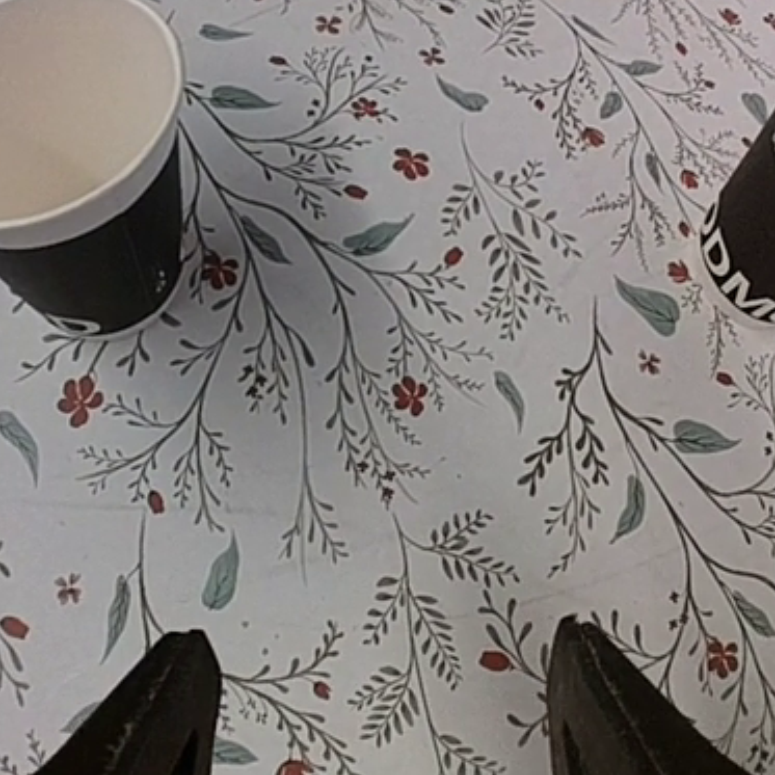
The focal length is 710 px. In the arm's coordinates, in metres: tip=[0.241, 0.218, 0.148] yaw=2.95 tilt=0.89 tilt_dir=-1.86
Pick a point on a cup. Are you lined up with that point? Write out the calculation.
Cup: at (30, 127)
Where the gripper would land if lowered vertically: (327, 636)
Error right in the picture ≈ -0.109 m
Error up in the picture ≈ 0.160 m
Picture right, in the arm's axes = (cos(yaw), sin(yaw)) = (cos(2.95), sin(2.95)) = (-0.982, 0.190)
Picture up, in the arm's axes = (-sin(yaw), cos(yaw)) = (-0.190, -0.982)
Move = error right × picture right + error up × picture up = -0.109 × (-0.982, 0.190) + 0.160 × (-0.190, -0.982) = (0.077, -0.178) m
Target = tip + move = (0.241, 0.218) + (0.077, -0.178) = (0.318, 0.040) m
Length of the move = √(0.077² + (-0.178)²) = 0.194 m
Lined up (within 0.02 m)? 0.194 ≥ 0.02, so no
